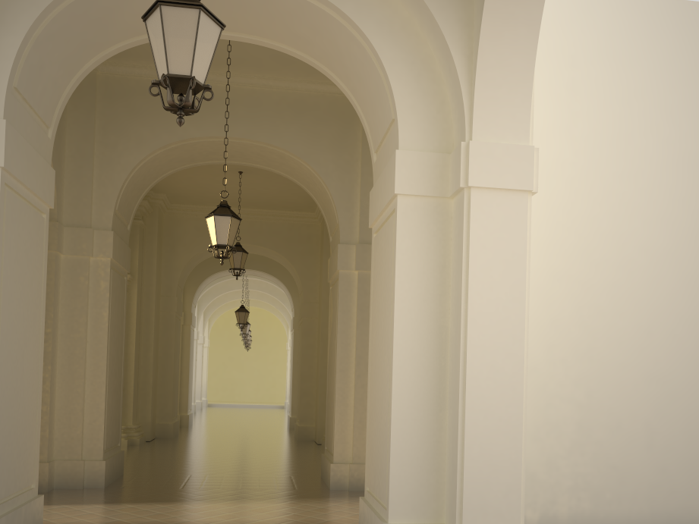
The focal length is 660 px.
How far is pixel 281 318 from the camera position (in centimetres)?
4030

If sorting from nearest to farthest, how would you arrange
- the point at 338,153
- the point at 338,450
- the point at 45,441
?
the point at 45,441 < the point at 338,450 < the point at 338,153

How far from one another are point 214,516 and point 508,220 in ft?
16.7

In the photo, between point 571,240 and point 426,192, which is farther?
point 571,240

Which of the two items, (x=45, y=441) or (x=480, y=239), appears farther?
(x=45, y=441)

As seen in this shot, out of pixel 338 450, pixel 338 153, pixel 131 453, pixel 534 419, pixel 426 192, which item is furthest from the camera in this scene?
pixel 131 453

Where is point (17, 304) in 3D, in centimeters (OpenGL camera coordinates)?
(-321, -41, -643)

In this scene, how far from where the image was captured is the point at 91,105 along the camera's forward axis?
10.8m

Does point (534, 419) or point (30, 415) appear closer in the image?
point (30, 415)

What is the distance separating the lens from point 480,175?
626 centimetres

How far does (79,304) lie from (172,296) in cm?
869

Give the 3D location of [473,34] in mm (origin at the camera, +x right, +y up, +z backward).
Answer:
(1149, 2072, -6550)

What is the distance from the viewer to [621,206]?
27.7 ft

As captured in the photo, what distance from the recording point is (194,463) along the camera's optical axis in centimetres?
1297

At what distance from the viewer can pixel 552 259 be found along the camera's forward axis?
8186 mm

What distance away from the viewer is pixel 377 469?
6705 millimetres

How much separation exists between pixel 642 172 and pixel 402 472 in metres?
5.02

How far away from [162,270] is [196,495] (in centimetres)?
1047

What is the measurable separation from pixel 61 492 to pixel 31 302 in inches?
157

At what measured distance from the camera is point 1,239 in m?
6.05

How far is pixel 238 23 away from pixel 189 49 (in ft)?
12.4

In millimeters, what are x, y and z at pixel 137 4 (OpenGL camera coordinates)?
(-2142, 2571, -7189)

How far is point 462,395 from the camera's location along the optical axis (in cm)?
596
